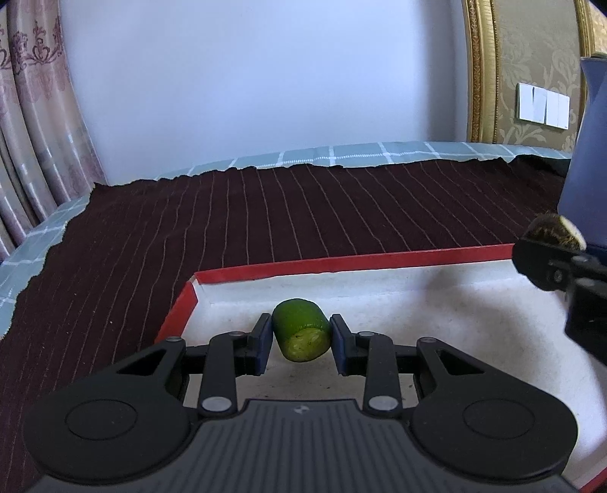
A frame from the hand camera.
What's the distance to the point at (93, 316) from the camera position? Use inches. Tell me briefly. From the viewpoint of this photo, the point at (93, 316) is 9.0 inches away.
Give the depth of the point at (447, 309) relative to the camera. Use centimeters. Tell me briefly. The z-distance from the camera to the point at (447, 309) is 18.4 centimeters.
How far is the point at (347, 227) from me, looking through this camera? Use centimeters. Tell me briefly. The point at (347, 227) sits 28.4 centimeters from the camera.
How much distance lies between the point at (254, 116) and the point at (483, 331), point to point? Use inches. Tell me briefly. distance from the point at (254, 116) to the point at (483, 331) is roughly 29.0 inches
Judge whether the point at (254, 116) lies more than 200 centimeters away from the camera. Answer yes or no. No.
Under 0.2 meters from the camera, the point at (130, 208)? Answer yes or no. No.
